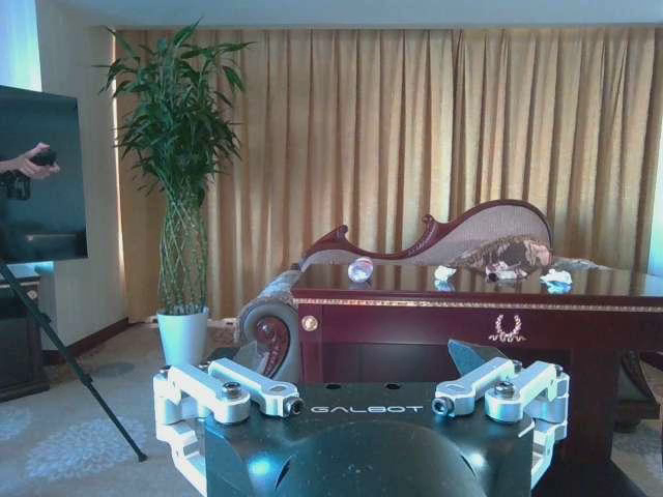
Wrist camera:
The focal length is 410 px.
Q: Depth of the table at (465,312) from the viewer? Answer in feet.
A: Roughly 3.7ft from the viewpoint.
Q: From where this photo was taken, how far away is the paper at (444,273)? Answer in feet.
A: Its depth is about 4.1ft.
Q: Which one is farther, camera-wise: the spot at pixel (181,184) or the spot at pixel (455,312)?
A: That would be the spot at pixel (181,184).
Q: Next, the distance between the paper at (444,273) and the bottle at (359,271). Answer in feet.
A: Roughly 0.9ft.
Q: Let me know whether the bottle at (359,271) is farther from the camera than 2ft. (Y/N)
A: Y
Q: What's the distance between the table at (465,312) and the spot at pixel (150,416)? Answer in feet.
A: 5.2ft or so.
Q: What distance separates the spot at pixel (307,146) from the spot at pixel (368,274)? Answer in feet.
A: They're about 7.3ft apart.
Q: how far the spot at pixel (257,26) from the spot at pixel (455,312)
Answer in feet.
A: Somewhere around 9.3ft.
